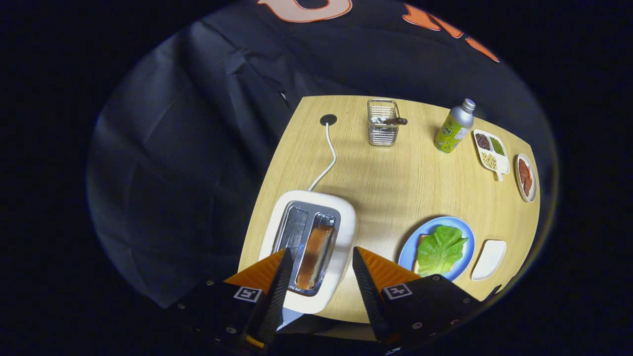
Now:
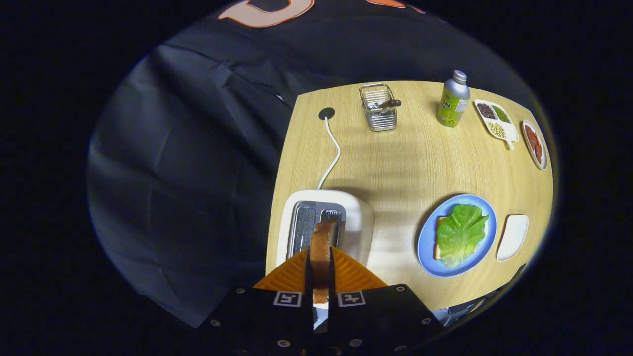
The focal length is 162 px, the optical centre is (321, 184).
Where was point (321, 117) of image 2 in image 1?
[322, 123]
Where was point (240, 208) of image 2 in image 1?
[220, 200]
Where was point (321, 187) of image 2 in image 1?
[312, 190]
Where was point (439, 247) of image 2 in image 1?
[418, 262]
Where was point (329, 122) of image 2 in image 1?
[329, 128]
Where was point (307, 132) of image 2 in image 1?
[305, 135]
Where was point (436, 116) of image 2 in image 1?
[434, 140]
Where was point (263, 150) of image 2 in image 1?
[255, 144]
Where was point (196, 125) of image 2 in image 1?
[196, 108]
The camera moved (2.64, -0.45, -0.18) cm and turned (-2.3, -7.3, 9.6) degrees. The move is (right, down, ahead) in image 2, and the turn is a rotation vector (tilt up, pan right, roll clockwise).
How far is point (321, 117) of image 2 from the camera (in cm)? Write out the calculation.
Match in image 1: (322, 123)
Lens distortion: too large to triangulate
Depth by eye: about 48.0 cm
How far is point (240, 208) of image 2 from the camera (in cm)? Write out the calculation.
Match in image 1: (220, 200)
Lens distortion: too large to triangulate
Depth by eye: about 69.8 cm
